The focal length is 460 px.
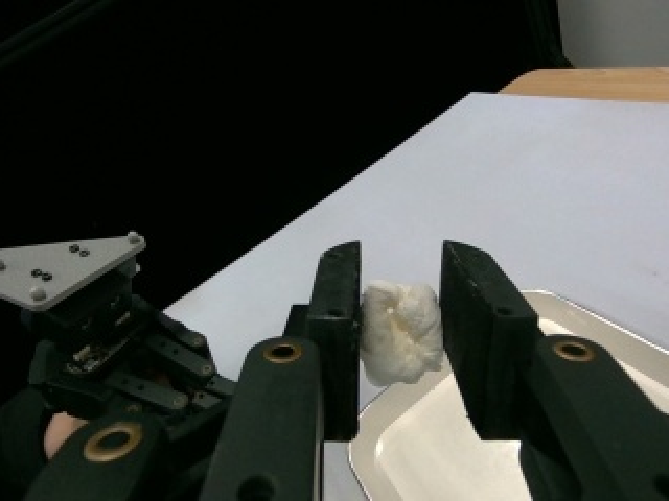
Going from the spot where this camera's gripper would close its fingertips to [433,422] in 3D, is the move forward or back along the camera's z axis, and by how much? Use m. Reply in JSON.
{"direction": "forward", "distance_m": 0.141}

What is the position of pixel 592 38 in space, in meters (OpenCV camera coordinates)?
(0.696, -0.572, 1.174)

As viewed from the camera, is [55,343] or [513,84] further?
[513,84]

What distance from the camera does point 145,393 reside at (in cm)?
25.1

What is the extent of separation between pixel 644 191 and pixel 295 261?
32.2 cm

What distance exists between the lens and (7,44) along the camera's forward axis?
0.963 m

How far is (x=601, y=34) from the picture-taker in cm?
114.3

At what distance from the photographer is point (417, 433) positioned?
0.832 feet

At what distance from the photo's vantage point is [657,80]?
1.383 feet

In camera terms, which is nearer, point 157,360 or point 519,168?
point 157,360

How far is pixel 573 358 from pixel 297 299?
371 mm

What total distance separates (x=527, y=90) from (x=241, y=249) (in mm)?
902

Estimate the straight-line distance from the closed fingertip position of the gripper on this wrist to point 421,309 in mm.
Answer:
24

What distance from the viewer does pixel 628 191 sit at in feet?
1.033

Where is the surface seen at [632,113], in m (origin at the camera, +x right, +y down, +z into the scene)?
(0.263, -0.121, 0.383)

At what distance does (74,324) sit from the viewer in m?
0.236

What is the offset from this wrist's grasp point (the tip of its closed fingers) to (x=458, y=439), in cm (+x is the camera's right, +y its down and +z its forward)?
(5.0, 9.4, 12.6)

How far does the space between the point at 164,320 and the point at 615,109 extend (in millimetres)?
419

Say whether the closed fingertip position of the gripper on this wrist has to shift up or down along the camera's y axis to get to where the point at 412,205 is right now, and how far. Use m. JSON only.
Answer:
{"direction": "up", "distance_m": 0.052}

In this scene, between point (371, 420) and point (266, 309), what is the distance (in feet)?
0.670

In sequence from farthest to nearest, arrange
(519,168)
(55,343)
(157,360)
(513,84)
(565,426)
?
(513,84)
(519,168)
(157,360)
(55,343)
(565,426)

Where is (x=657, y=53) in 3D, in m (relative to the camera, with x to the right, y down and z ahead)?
(0.755, -0.462, 1.008)

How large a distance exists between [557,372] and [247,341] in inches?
14.92

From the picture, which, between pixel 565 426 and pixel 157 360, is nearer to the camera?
pixel 565 426

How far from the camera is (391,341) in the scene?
87mm

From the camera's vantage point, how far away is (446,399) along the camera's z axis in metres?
0.260

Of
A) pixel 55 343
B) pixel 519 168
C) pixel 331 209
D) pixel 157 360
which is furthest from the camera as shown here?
pixel 331 209
